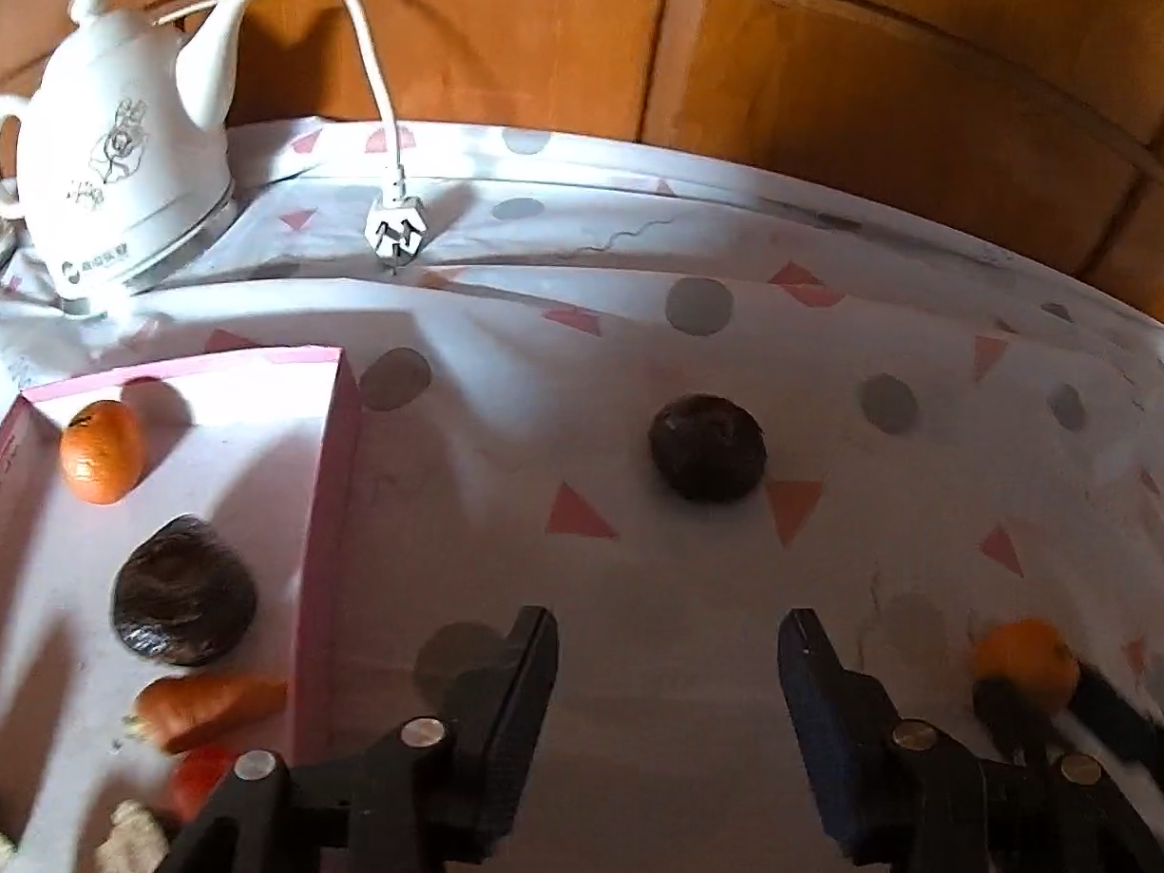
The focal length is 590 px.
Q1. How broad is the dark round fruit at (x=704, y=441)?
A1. Looks like 4.0 centimeters.

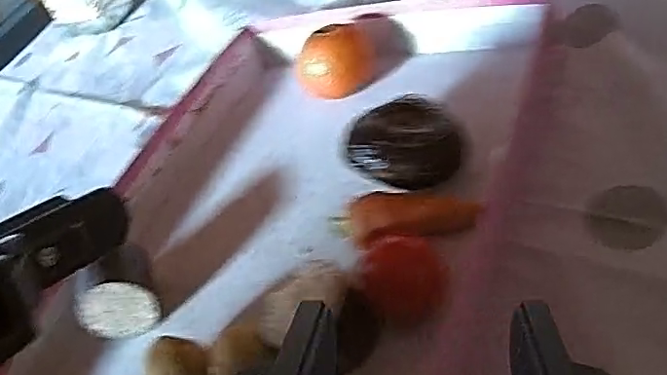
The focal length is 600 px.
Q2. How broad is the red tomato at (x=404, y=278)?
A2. Looks like 2.7 centimeters.

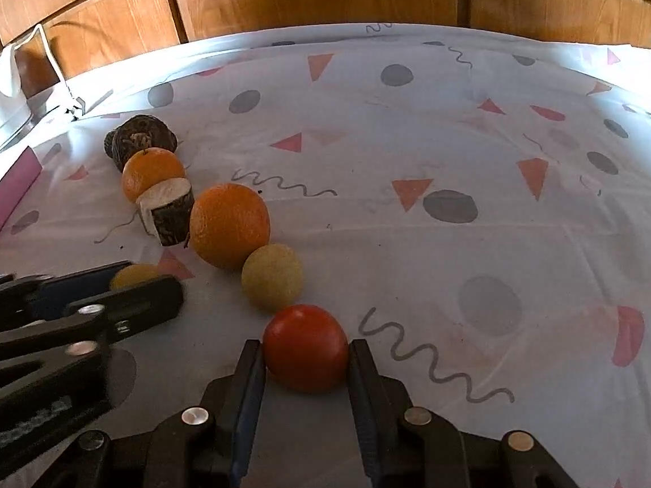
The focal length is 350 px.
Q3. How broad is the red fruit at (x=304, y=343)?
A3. Looks like 2.9 centimeters.

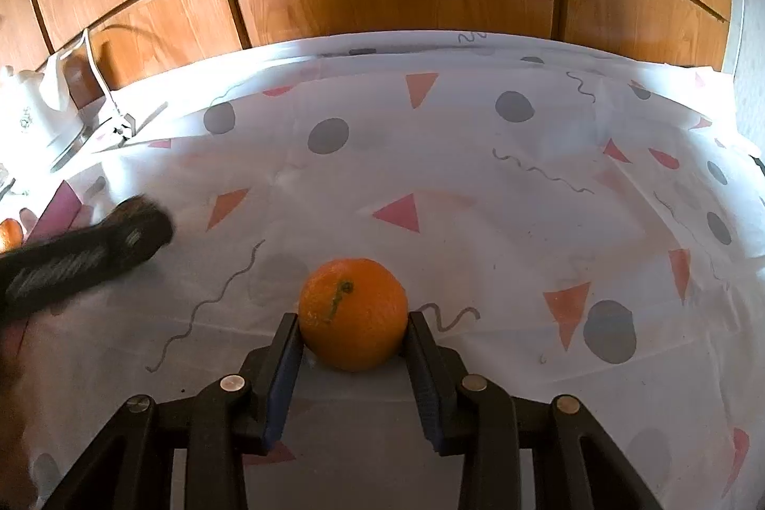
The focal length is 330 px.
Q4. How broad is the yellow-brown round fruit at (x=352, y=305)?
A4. Looks like 3.7 centimeters.

